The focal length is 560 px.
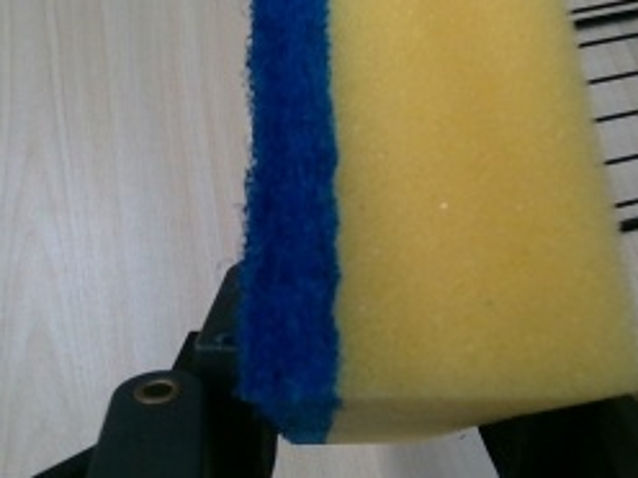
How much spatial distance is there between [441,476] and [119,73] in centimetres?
22.7

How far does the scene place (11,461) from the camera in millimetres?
200

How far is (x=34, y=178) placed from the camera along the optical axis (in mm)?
245

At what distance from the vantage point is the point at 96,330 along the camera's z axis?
0.220 meters

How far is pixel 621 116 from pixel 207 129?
19.2 cm

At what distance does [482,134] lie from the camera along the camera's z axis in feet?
0.194

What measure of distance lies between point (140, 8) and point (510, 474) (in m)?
0.279

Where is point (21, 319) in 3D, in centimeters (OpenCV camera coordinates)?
(-11.9, 3.2, 22.1)

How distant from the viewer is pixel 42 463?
0.657 feet

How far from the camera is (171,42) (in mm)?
275

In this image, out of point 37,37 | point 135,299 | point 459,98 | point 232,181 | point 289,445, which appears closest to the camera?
point 459,98

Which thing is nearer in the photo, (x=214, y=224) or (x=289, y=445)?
(x=289, y=445)

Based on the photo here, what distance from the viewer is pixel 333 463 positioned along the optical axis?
0.202 m

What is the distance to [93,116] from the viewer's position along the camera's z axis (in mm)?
259

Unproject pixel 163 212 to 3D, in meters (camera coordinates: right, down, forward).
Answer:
(-0.067, -0.012, 0.240)

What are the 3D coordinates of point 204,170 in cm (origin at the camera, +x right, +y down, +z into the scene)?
(-5.1, -3.0, 24.8)

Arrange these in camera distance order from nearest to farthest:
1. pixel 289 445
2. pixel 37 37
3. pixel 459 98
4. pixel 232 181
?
pixel 459 98 → pixel 289 445 → pixel 232 181 → pixel 37 37

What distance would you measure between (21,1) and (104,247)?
147mm

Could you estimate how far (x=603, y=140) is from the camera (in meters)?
0.258

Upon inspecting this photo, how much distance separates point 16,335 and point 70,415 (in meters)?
0.040

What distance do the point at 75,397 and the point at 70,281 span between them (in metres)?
0.047

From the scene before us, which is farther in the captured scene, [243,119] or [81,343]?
[243,119]

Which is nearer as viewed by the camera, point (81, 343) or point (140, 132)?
point (81, 343)
